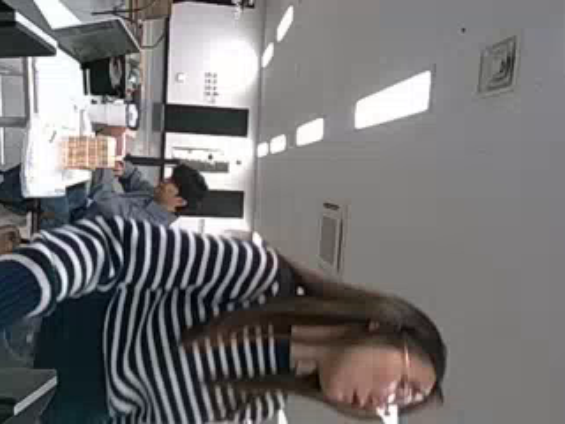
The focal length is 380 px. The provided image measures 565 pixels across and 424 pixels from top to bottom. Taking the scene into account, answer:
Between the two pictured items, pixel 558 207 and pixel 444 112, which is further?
pixel 444 112

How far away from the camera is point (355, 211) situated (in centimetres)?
387.5

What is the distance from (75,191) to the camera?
176.9cm

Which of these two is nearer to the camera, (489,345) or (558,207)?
(558,207)

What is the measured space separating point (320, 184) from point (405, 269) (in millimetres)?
2083

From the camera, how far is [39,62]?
1016 mm

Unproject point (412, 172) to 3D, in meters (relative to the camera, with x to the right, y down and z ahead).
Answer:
(0.948, -0.295, 2.918)

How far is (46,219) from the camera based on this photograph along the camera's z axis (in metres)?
1.68

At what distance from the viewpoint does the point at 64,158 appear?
1.17m

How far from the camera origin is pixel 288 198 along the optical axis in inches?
230.30

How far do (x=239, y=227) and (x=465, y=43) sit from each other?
5173 millimetres

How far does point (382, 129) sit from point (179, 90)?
4.36m

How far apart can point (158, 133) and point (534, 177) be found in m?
5.96

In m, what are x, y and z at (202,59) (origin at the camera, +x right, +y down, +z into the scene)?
(-1.391, -2.627, 6.465)

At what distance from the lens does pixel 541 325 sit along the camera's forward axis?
6.131ft

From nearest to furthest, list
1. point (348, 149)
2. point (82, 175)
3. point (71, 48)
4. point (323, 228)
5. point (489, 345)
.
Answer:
1. point (71, 48)
2. point (82, 175)
3. point (489, 345)
4. point (348, 149)
5. point (323, 228)

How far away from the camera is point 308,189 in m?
5.28

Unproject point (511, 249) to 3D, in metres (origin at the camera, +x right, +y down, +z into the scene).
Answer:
(1.151, 0.192, 2.035)

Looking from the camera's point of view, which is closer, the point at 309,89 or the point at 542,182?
the point at 542,182

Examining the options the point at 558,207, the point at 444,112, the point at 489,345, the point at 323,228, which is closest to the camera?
the point at 558,207

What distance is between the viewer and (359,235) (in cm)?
380.7

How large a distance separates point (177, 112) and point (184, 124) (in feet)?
0.81

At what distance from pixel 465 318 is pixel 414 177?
1045 millimetres
